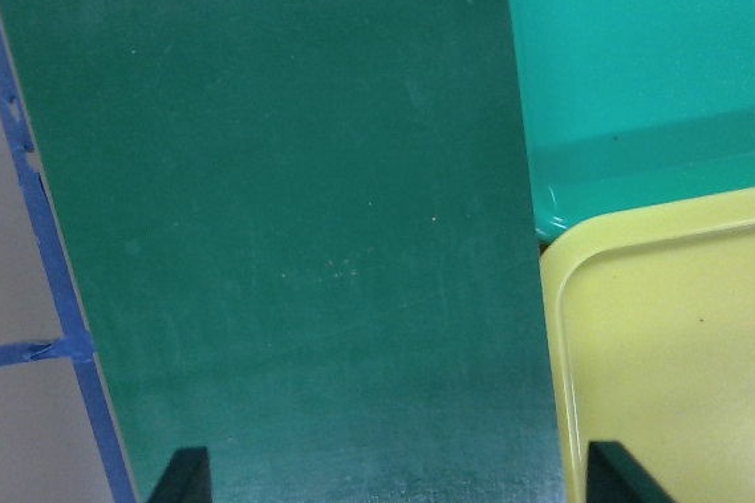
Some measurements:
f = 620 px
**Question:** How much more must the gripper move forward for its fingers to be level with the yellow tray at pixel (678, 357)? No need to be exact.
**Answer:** 12 cm from the fingertips.

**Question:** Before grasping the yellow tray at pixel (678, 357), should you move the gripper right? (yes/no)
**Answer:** yes

